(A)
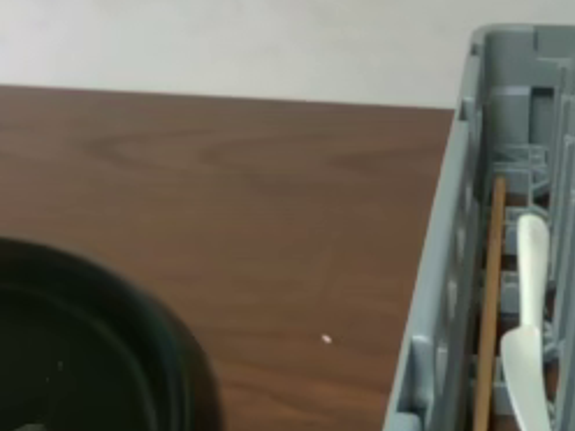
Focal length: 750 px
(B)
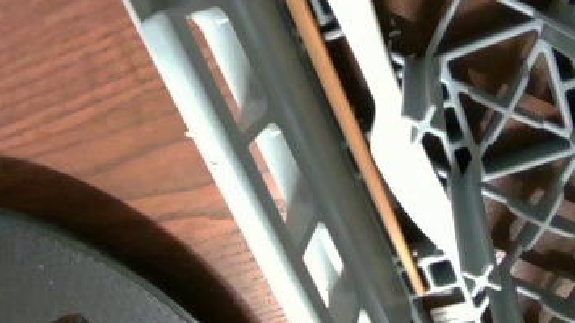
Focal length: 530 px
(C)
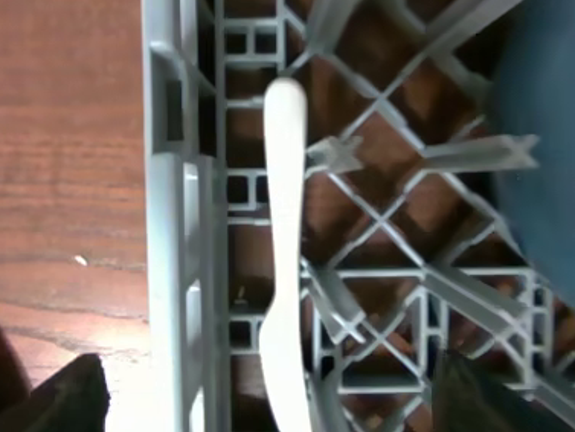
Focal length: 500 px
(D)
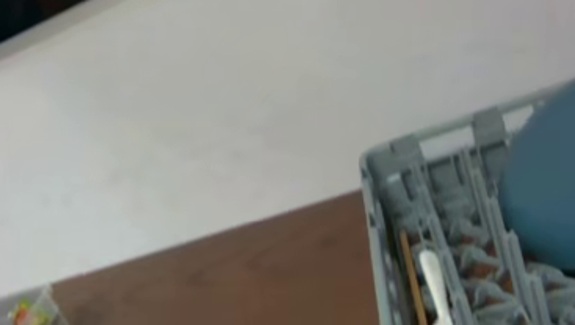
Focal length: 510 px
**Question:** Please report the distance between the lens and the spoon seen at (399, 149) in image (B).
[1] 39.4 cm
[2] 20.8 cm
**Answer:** [2]

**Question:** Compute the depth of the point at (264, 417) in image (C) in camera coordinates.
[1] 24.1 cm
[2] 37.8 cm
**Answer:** [1]

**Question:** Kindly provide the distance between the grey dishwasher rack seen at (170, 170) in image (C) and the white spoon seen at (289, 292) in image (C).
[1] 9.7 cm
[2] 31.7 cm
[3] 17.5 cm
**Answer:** [1]

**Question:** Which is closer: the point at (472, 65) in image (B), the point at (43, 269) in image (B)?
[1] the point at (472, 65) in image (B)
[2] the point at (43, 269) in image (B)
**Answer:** [1]

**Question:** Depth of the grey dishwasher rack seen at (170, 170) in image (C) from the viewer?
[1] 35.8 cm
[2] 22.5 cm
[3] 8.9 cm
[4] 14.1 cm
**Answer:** [4]

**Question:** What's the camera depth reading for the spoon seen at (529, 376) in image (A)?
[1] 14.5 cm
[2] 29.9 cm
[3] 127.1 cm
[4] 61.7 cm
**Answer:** [2]

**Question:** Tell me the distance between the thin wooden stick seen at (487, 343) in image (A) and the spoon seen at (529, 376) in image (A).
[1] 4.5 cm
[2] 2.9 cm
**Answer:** [2]

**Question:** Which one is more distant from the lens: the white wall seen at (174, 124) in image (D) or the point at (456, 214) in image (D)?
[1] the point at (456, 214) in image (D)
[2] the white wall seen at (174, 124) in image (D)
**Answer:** [2]

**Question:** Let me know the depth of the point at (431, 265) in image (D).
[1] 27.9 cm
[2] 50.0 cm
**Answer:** [2]

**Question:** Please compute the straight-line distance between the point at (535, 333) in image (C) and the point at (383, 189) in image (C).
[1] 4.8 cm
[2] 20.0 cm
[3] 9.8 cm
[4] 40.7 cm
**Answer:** [3]

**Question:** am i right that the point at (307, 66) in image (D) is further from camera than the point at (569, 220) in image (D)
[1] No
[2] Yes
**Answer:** [2]

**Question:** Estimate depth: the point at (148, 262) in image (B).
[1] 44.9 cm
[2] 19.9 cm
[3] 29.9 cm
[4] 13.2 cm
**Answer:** [3]

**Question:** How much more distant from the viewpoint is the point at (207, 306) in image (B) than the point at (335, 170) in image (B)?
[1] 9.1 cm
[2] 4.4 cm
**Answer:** [1]

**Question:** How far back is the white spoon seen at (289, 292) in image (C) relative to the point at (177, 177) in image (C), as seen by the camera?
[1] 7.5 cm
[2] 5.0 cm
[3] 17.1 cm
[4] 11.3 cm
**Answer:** [1]

